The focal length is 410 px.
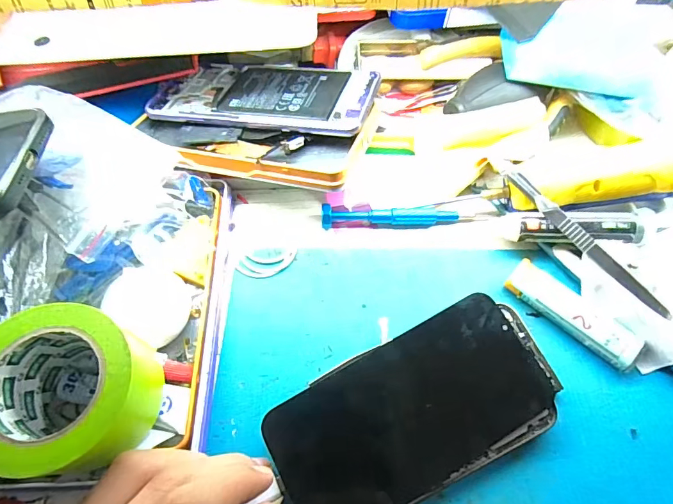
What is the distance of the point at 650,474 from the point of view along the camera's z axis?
8.18 inches

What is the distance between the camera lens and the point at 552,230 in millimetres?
254

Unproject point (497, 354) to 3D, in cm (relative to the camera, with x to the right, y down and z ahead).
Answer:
(8.5, 5.4, 22.0)

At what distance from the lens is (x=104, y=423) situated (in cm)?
16.5

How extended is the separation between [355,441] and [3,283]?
0.658 feet

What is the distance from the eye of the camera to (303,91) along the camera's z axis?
11.36 inches

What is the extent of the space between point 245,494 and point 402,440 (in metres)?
0.08

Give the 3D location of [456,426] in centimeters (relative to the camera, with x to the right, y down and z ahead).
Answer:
(6.0, 8.7, 20.7)

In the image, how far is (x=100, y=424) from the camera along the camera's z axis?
6.45 inches

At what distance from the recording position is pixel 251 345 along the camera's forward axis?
24.2 centimetres

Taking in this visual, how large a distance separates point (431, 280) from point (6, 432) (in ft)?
0.71

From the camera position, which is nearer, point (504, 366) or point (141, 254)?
point (504, 366)

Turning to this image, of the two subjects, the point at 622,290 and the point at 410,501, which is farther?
the point at 622,290

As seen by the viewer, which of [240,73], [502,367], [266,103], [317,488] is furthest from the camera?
[240,73]

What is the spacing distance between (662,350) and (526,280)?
0.259ft

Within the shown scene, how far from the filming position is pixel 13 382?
181 mm

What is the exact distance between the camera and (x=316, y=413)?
0.21 metres

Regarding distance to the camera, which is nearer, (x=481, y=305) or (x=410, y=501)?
(x=410, y=501)

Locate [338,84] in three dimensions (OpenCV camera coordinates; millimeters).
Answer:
(1, -117, 290)

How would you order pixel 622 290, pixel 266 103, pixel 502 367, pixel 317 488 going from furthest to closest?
1. pixel 266 103
2. pixel 622 290
3. pixel 502 367
4. pixel 317 488

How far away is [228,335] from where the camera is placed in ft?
0.81

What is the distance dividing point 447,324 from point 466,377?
0.03 metres

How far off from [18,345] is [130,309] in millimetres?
59
